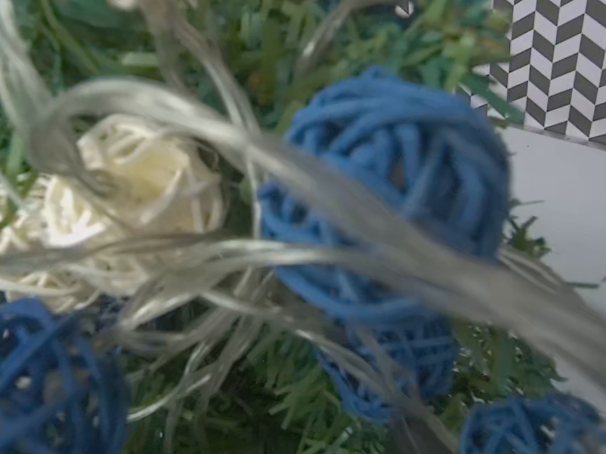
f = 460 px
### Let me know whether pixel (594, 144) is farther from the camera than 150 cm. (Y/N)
N

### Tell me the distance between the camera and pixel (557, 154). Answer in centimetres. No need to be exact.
61 cm

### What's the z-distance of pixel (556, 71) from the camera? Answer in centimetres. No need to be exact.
59 cm

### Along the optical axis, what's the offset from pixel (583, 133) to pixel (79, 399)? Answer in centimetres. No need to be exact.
-55 cm

